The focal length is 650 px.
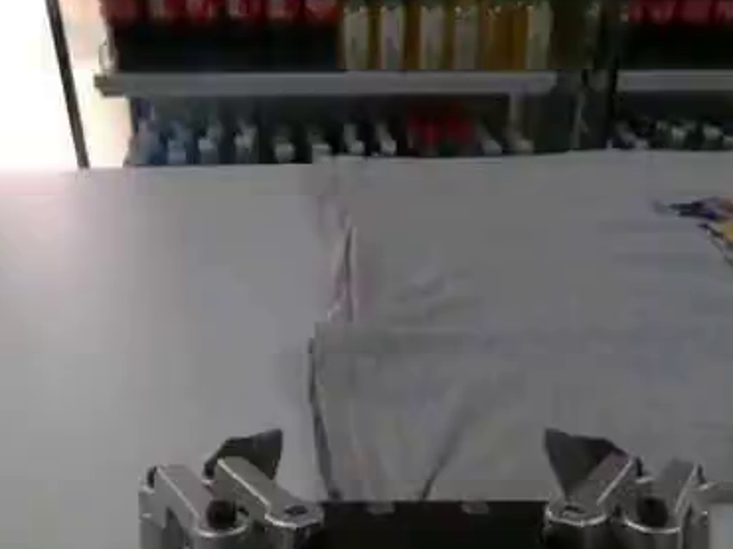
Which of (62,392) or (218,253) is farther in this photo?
(218,253)

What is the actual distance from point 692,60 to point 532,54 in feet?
1.178

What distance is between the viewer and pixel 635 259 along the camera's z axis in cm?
41.8

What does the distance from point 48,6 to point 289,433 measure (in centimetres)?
107.2

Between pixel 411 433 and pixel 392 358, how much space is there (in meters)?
0.054

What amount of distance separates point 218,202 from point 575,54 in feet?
3.213

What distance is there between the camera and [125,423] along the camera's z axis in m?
0.273

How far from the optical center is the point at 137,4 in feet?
3.879

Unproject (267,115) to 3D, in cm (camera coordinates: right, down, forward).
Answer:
(-22.4, -36.2, 149.4)

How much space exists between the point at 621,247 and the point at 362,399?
0.773 feet

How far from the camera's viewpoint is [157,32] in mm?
1211

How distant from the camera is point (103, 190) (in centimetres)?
51.0

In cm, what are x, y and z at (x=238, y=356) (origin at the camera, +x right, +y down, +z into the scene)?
(-6.2, 4.0, 31.7)

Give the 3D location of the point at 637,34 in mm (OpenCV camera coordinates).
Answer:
(552, -489, 1319)

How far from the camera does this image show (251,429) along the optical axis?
0.271 meters

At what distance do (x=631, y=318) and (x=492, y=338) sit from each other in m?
0.082

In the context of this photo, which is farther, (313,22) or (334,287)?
(313,22)

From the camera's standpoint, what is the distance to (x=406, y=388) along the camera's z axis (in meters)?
0.296

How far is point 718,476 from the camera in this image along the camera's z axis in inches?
9.73

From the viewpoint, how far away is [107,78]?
121.8cm

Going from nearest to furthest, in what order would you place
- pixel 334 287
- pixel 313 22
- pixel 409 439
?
pixel 409 439
pixel 334 287
pixel 313 22

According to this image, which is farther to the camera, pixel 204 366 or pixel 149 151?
pixel 149 151

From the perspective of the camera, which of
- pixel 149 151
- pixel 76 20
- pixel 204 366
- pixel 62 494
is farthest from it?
pixel 76 20
